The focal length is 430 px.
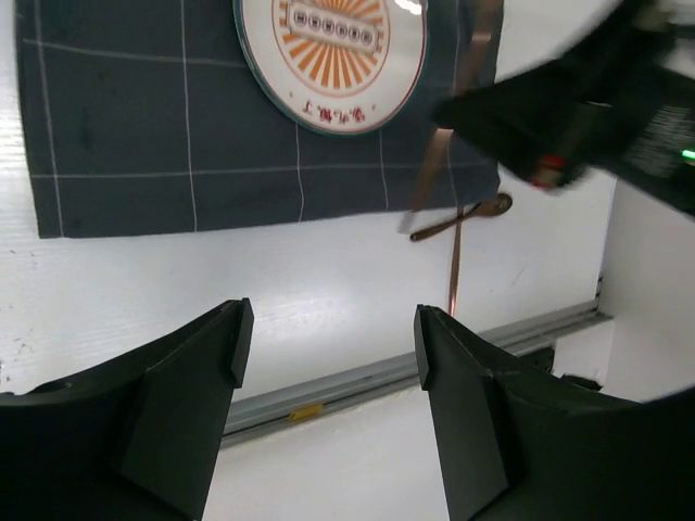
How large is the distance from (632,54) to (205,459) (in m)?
0.26

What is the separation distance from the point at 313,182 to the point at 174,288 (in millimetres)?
160

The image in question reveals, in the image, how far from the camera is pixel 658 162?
0.21 m

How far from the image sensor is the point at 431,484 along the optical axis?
2.032ft

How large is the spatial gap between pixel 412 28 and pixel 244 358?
1.311 feet

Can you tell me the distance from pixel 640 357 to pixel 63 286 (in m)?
0.89

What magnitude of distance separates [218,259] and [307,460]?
260 mm

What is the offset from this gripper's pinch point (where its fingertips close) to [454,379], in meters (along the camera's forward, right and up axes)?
(-0.046, 0.032, -0.011)

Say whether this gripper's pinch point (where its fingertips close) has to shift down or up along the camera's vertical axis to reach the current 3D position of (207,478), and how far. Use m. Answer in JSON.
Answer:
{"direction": "down", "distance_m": 0.042}

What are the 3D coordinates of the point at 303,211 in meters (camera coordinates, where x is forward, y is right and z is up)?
(0.410, -0.042, 0.051)

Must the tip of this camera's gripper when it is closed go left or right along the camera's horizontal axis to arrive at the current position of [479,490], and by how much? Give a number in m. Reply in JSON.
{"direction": "right", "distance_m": 0.032}

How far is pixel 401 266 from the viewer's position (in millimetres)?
504

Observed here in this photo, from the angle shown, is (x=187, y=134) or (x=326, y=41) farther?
(x=326, y=41)

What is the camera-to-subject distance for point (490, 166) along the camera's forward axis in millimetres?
520

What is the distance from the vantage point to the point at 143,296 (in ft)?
1.19

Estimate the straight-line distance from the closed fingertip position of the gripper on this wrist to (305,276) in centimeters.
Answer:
29.3

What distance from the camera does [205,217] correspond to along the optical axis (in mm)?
367

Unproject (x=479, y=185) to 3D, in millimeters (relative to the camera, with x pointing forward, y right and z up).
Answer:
(515, 159, 96)

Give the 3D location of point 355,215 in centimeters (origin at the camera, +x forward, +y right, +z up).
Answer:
(45.4, 0.9, 5.2)

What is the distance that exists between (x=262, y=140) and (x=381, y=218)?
15.9cm

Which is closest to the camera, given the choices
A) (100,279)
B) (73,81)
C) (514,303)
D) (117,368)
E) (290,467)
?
(117,368)

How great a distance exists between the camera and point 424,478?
607mm

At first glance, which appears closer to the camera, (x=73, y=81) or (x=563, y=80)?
(x=563, y=80)

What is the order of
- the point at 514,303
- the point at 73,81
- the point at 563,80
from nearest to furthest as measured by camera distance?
the point at 563,80 → the point at 73,81 → the point at 514,303

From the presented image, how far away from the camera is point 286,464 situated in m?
0.47

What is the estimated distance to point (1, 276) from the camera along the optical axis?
0.31m
